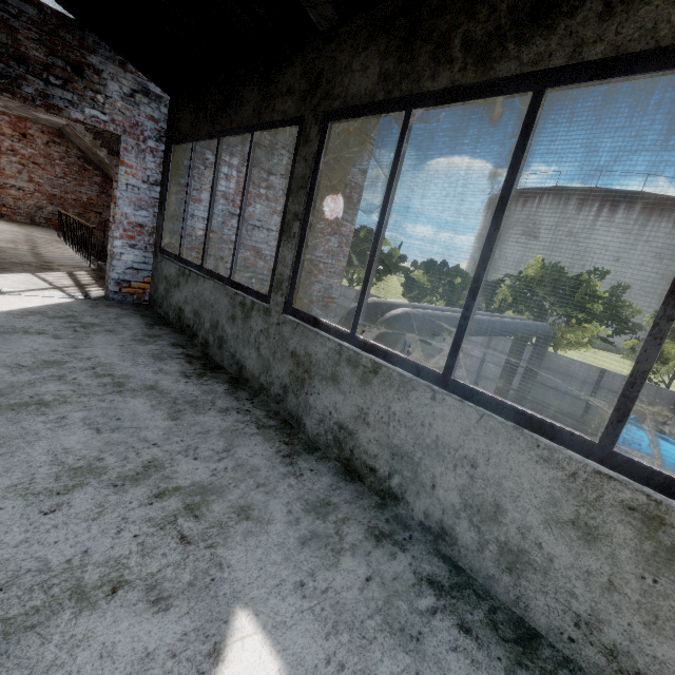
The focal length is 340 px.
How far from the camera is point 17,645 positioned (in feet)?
3.43

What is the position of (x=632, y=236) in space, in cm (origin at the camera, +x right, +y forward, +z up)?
(5716, 6544, 1953)

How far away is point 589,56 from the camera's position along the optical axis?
53.5 inches

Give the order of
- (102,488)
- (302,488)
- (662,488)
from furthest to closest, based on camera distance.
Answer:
(302,488) → (102,488) → (662,488)

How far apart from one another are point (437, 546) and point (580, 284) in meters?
22.0

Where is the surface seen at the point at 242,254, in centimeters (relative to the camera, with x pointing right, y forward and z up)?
(-171, 605, 148)

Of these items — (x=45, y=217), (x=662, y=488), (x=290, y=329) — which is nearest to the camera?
(x=662, y=488)

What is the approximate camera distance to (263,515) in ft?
5.78

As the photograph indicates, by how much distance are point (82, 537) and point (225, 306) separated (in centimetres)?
239

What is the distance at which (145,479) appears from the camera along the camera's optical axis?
1811mm

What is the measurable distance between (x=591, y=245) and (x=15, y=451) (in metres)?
87.4

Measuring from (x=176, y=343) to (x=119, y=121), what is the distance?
3020 millimetres

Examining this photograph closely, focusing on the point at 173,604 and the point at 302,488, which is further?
the point at 302,488

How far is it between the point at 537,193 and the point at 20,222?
89.1m

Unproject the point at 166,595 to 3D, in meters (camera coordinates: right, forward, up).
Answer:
(-0.65, 1.28, -0.98)

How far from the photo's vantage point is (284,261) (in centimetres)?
279

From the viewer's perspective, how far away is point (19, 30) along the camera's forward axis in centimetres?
355

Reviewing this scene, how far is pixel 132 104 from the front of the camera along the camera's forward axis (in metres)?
4.36

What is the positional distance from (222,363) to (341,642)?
9.00 ft

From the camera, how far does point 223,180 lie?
5.42 meters

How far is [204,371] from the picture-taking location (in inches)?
130

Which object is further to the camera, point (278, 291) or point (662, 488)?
point (278, 291)
